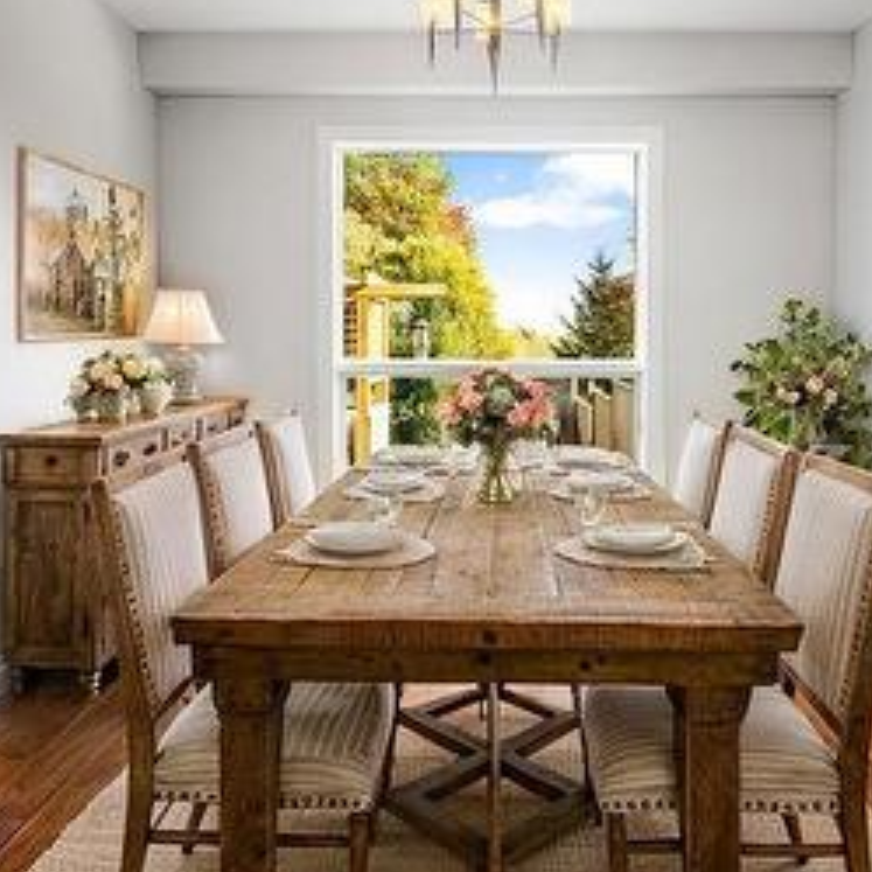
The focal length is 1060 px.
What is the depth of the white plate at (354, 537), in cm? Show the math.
Endpoints: (304, 541), (403, 538)
Real span ~ 19.5 cm
Span in the image = sqrt((403 - 304)**2 + (541 - 538)**2) = 99 px
Depth = focal length * real span / span in the image = 1060 * 19.5 / 99 = 208.8 cm
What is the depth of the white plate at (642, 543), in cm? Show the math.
Endpoints: (582, 537), (689, 537)
Real span ~ 21.2 cm
Span in the image = 689 - 582 = 107 px
Depth = focal length * real span / span in the image = 1060 * 21.2 / 107 = 210.0 cm
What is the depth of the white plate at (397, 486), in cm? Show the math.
Endpoints: (360, 481), (429, 486)
Real span ~ 19.1 cm
Span in the image = sqrt((429 - 360)**2 + (486 - 481)**2) = 69 px
Depth = focal length * real span / span in the image = 1060 * 19.1 / 69 = 293.4 cm
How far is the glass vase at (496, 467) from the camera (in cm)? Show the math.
Endpoints: (497, 438), (497, 504)
Real span ~ 17.0 cm
Span in the image = 504 - 438 = 66 px
Depth = focal length * real span / span in the image = 1060 * 17.0 / 66 = 273.0 cm
